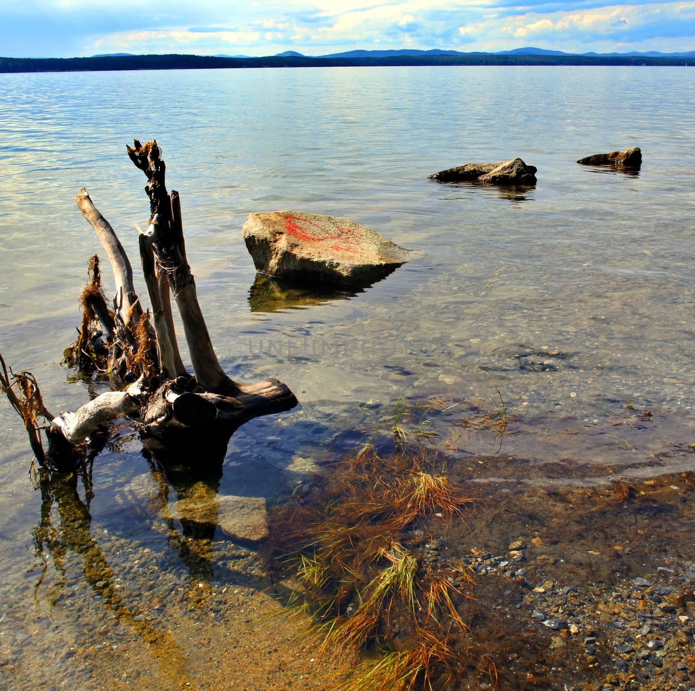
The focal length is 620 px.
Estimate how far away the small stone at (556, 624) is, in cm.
323.2
